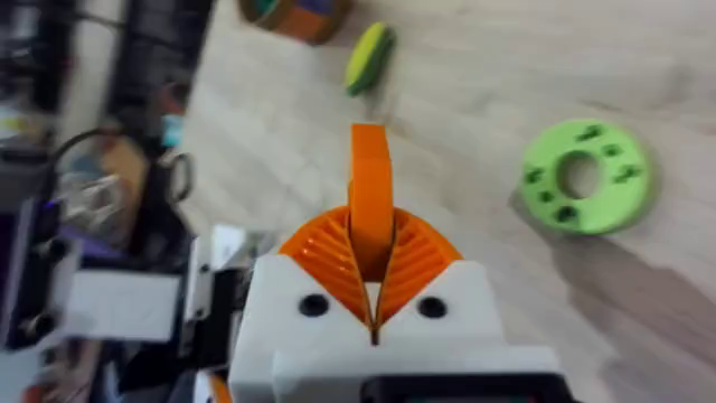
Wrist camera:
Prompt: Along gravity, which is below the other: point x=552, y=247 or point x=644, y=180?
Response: Point x=552, y=247

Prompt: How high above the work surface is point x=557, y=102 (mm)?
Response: About 0 mm

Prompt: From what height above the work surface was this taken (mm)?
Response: About 351 mm

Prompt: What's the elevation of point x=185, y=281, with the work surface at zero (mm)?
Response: About 188 mm

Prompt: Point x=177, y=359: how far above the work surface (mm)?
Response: About 185 mm

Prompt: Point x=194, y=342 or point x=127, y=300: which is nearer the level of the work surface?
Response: Point x=194, y=342

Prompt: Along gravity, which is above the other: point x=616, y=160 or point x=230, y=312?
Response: Point x=230, y=312

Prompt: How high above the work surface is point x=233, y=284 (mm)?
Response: About 158 mm

